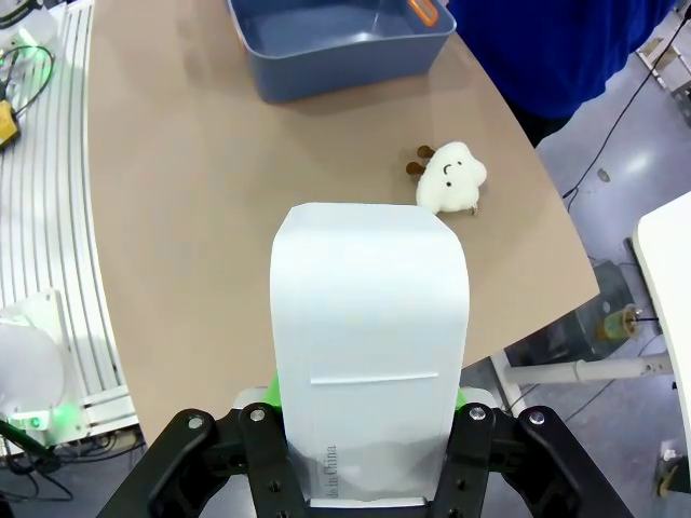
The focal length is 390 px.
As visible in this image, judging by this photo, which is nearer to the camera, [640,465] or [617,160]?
[640,465]

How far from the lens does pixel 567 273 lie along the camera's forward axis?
0.468 meters

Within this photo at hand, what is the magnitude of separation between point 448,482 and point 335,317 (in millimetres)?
46

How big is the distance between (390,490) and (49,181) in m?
0.763

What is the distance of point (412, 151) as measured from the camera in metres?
0.483

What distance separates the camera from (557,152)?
163.5cm

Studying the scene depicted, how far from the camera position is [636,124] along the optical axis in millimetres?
1814

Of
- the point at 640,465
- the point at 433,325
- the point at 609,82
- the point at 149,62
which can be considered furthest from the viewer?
the point at 609,82

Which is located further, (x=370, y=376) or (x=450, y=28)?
(x=450, y=28)

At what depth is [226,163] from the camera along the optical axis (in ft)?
1.471

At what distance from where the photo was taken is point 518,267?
18.11 inches

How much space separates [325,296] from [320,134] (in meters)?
0.430

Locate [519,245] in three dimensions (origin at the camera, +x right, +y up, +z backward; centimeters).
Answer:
(22.2, 2.7, -46.9)

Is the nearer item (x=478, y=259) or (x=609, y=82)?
(x=478, y=259)

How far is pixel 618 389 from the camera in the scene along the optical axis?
4.386ft

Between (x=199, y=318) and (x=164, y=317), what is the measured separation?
4.0 cm

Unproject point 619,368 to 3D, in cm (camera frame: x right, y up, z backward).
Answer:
(62.9, -23.6, -72.8)

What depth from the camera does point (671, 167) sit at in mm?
1775

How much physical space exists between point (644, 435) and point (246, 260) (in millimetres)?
1875

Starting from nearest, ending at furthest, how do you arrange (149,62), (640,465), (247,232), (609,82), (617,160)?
1. (247,232)
2. (149,62)
3. (640,465)
4. (617,160)
5. (609,82)

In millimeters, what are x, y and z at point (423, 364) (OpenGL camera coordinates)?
(18, -23, -87)

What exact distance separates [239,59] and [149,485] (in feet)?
1.828

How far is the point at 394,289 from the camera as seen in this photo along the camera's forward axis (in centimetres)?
8.2
